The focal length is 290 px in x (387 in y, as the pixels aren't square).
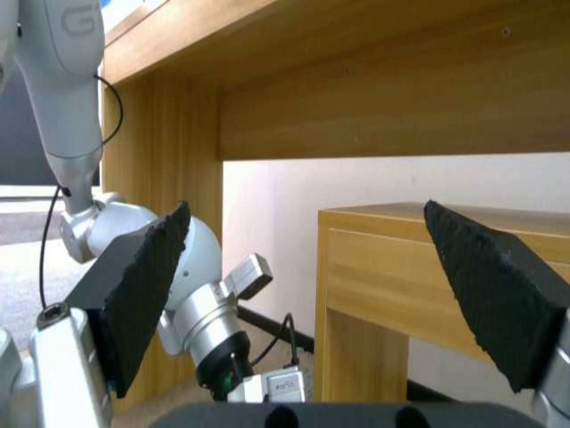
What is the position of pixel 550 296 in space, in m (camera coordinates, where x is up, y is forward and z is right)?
(-0.016, 0.073, 0.067)

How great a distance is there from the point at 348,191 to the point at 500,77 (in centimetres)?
56.9

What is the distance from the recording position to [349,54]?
0.694m

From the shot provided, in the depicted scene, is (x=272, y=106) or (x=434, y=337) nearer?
(x=434, y=337)

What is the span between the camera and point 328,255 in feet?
1.210

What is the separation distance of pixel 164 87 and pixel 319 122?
0.488 m

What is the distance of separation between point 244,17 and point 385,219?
0.902 feet

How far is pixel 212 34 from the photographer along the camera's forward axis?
1.467 ft

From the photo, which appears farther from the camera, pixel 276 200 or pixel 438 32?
pixel 276 200

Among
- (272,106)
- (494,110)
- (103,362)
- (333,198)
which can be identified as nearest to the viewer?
(103,362)

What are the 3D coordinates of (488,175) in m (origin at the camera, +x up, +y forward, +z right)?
(0.079, 0.772, 0.546)

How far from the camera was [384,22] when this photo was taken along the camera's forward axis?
55.8 cm

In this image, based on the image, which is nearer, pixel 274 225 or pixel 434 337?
pixel 434 337

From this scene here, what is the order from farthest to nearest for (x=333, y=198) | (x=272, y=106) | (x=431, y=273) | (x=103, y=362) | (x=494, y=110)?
1. (x=333, y=198)
2. (x=272, y=106)
3. (x=494, y=110)
4. (x=431, y=273)
5. (x=103, y=362)

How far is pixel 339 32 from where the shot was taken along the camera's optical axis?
0.602 metres

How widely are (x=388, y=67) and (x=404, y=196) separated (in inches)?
14.96

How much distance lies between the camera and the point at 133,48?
0.630 m

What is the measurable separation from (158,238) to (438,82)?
625 millimetres

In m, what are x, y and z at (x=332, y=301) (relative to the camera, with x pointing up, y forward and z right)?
(-0.084, 0.370, 0.059)

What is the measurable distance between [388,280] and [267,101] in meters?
0.661

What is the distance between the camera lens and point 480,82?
532 mm

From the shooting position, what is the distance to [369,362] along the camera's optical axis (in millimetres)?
488

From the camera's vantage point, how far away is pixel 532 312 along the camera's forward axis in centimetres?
7.6
